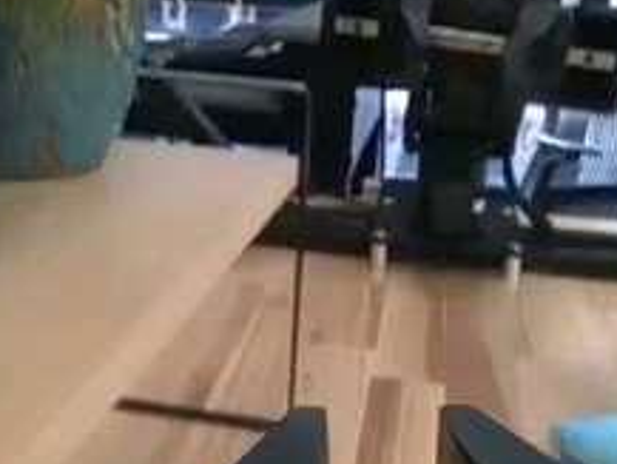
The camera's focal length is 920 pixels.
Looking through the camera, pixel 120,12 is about 35.6 cm away.
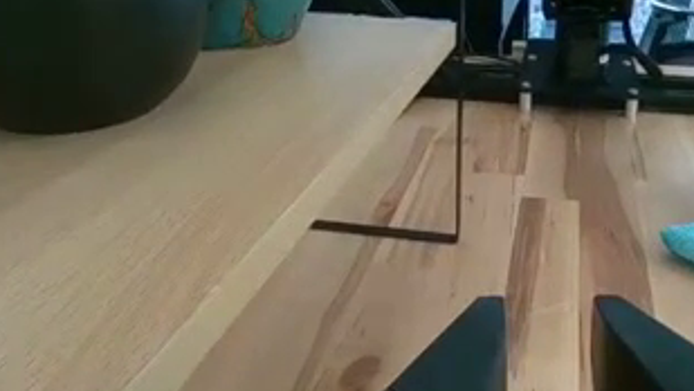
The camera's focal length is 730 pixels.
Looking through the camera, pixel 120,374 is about 15.1 cm away.
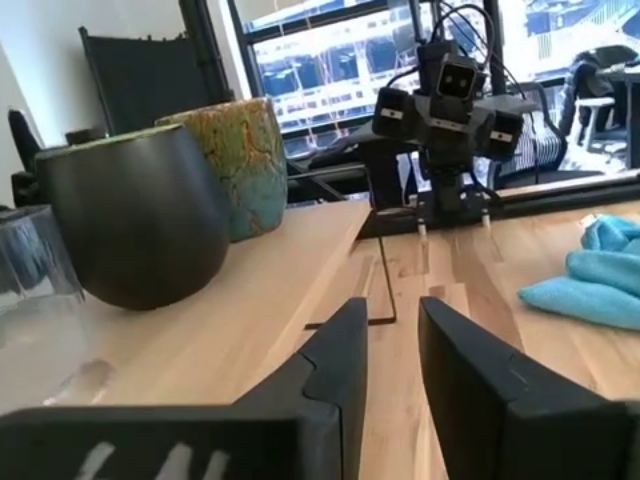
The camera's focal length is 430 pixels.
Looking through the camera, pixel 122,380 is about 21.0 cm away.
